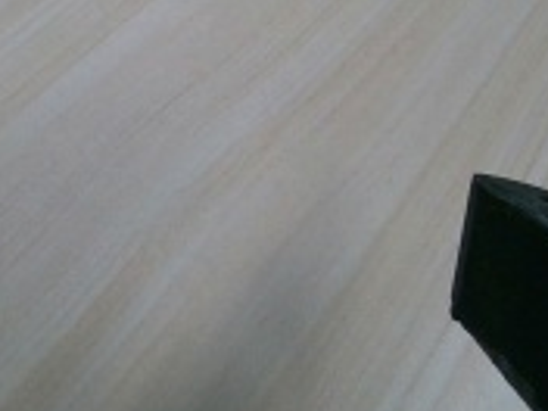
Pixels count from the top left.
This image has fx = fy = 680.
Where along the depth axis is the spot at pixel (275,350), counting from the camera? (in mm) Number only. Answer: 145
Checking: how far is the spot at pixel (409,256) from my camera right now? (in mm) Number only. Answer: 164
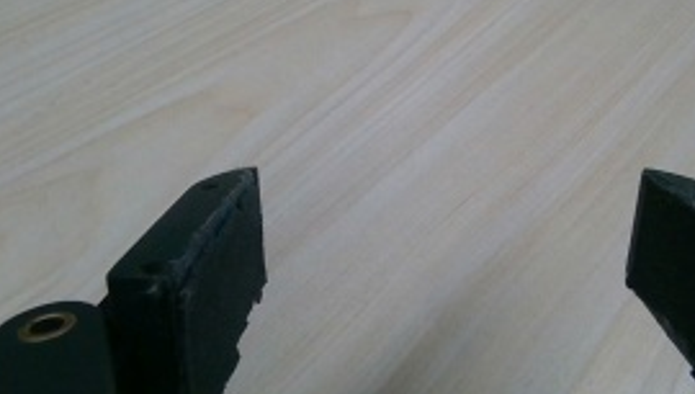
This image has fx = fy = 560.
Where along the depth axis is the spot at pixel (500,289), counting from the camera? (in mm) Number only. Answer: 168
Checking: how far is the spot at pixel (359,315) from my camera right now? (in mm) Number only. Answer: 163
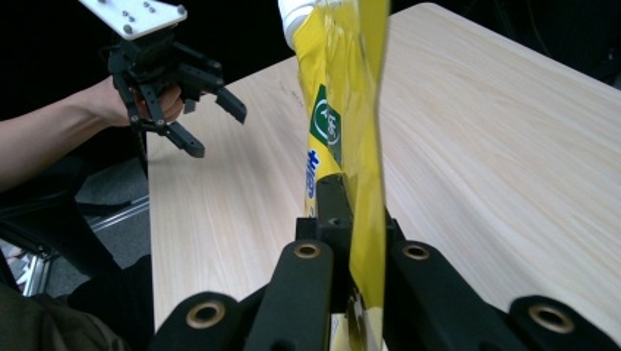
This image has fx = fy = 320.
Where along the depth axis is the spot at pixel (232,135), counting from the camera? (in mm) Number only. Answer: 504
Checking: how far is the spot at pixel (347,271) from my camera right now? (in mm) Number only. Answer: 81
